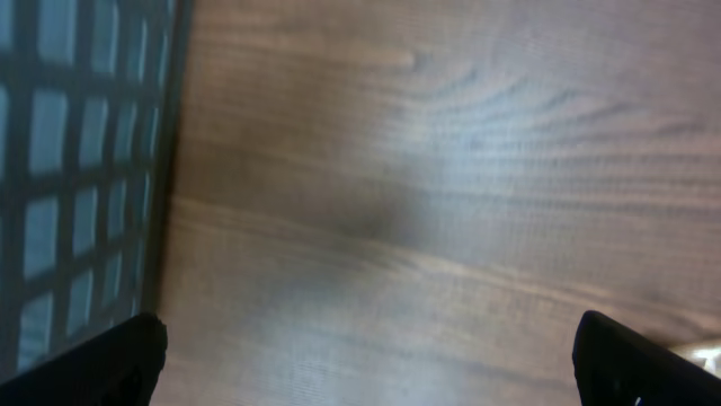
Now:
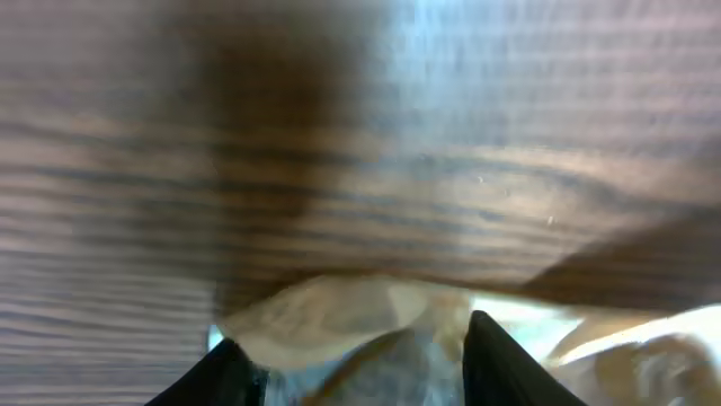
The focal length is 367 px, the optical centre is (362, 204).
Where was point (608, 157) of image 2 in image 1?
[698, 316]
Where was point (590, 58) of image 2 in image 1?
[693, 278]
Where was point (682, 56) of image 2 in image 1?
out of view
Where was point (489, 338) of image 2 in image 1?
on the gripper
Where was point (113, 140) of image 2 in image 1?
[514, 279]
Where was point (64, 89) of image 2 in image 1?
[506, 261]
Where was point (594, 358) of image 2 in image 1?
out of view
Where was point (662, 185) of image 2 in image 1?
out of view
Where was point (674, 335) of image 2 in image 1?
out of view
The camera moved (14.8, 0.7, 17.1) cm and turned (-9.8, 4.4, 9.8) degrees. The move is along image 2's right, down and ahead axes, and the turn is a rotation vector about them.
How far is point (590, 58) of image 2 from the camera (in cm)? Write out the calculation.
Match in image 1: (693, 278)
Lens distortion: small
With the camera's turn undone = (693, 278) rotated by (9.8, -4.4, -9.8) degrees = (645, 161)
Shift in y = 161 - 58 = 103 px
Pixels from centre = 161 - 204 = -43 px
Depth = (focal length * move down - pixels from centre * move ahead) / shift = (367 * 0.7 - (-43) * 17.1) / 103 = (256.9 - (-735.3)) / 103 = 992.2 / 103 = 9.6 cm
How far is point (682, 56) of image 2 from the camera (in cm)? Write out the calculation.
Match in image 1: out of view, so can't triangulate
Depth by eye ~ 9.3 cm
